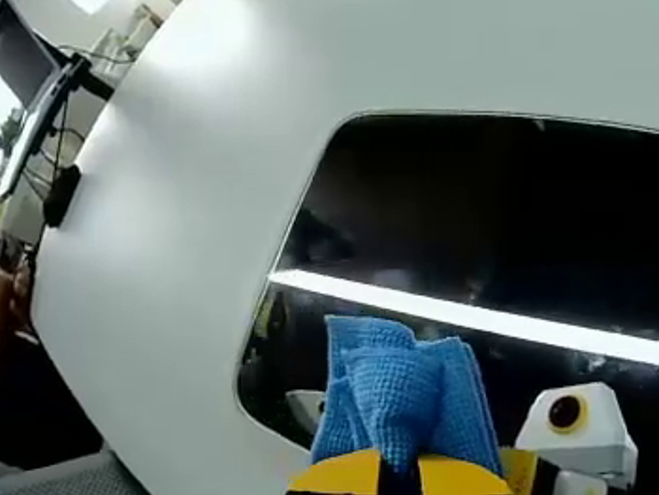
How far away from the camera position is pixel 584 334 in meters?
0.107

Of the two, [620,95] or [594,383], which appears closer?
[594,383]

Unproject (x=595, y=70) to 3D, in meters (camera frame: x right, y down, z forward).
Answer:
(0.121, -0.087, 0.142)

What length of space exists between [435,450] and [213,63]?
0.391 metres

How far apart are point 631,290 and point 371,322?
0.294 ft

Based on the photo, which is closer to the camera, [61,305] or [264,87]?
[264,87]

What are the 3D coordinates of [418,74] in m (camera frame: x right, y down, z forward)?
(0.046, -0.095, 0.198)

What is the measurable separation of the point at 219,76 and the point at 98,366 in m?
0.273

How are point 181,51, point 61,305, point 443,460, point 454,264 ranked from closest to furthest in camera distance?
point 443,460, point 454,264, point 61,305, point 181,51

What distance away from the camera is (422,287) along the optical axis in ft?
0.482

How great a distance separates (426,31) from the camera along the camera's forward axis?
0.211 meters

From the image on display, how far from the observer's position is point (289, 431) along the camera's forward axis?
15.5cm

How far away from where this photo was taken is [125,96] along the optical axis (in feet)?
1.803

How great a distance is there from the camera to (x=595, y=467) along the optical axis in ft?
0.284

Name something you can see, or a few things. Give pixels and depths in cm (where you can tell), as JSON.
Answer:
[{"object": "blue cloth", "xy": [390, 383], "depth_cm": 10.1}, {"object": "mirror", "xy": [563, 223]}]

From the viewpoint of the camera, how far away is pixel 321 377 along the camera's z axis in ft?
0.514

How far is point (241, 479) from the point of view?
0.531 ft

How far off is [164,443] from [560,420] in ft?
0.676
